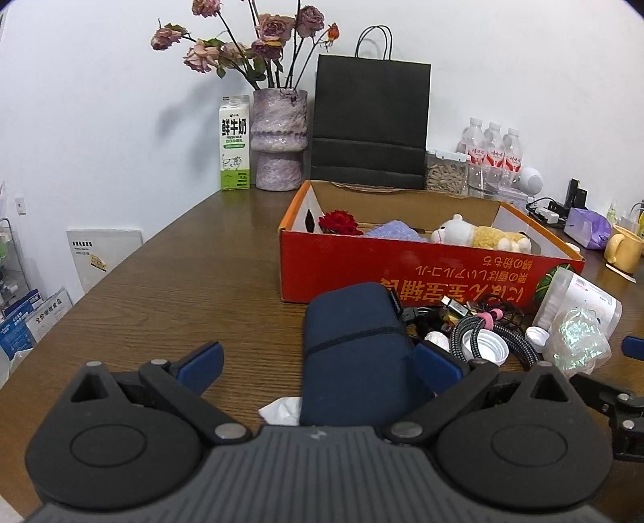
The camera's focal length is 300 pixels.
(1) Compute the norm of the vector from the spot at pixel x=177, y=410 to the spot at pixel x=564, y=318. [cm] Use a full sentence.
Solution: The direct distance between the spot at pixel x=177, y=410 and the spot at pixel x=564, y=318 works out to 26.4 centimetres.
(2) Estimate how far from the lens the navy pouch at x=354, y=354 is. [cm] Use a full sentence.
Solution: The navy pouch at x=354, y=354 has a depth from the camera of 17.1 centimetres.
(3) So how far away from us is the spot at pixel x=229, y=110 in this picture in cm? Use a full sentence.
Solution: The distance between the lens and the spot at pixel x=229, y=110 is 61.9 centimetres.
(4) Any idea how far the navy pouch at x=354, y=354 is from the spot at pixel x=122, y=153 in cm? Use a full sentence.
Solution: A straight line from the navy pouch at x=354, y=354 to the spot at pixel x=122, y=153 would be 98.5 centimetres long.
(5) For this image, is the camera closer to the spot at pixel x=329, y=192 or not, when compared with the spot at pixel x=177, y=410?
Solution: No
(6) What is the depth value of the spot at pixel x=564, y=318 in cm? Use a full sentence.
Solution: The scene depth at the spot at pixel x=564, y=318 is 18.3 centimetres.
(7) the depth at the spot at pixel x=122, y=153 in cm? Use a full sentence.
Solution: From where the picture was taken, the spot at pixel x=122, y=153 is about 77.0 centimetres away.
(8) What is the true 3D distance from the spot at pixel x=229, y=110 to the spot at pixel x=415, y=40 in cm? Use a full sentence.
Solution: The distance from the spot at pixel x=229, y=110 to the spot at pixel x=415, y=40 is 51.2 centimetres.
